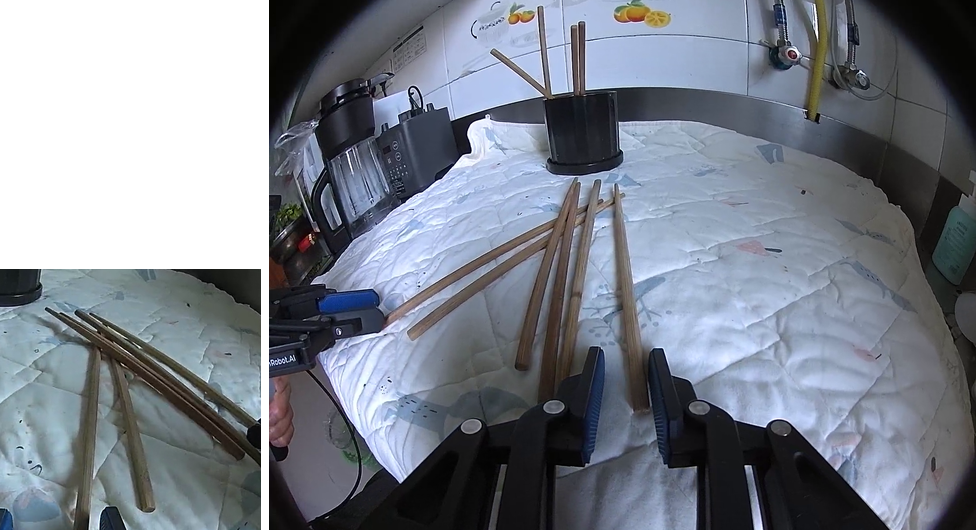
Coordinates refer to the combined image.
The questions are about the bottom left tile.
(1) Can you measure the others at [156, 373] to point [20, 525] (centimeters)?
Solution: Around 17.3 centimeters.
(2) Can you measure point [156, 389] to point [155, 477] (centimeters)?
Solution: Around 9.1 centimeters.
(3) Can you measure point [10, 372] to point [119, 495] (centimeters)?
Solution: Around 12.5 centimeters.
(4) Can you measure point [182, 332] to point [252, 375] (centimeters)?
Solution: Around 10.6 centimeters.
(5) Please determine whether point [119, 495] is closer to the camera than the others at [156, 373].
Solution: Yes.
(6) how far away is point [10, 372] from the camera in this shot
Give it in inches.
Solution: The camera is 8.2 inches from point [10, 372].
